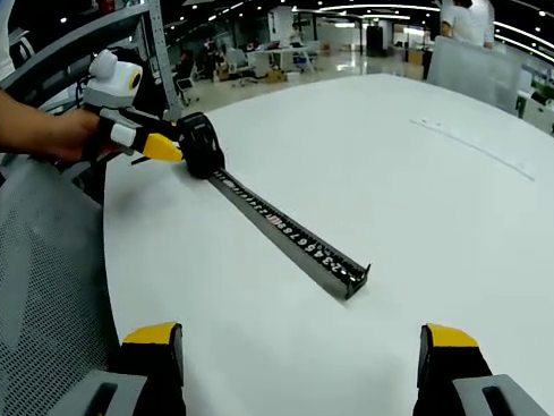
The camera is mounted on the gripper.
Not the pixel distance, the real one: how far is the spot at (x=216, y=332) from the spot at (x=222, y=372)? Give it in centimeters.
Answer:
Around 3.1 cm.
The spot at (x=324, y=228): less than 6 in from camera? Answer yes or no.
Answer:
no
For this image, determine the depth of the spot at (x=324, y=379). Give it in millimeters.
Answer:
The camera is 120 mm from the spot at (x=324, y=379).
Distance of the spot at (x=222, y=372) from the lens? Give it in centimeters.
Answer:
Depth: 13.1 cm.
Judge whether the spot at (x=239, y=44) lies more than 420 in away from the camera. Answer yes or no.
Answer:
no
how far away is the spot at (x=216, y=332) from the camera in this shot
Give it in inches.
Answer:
About 6.1 in.
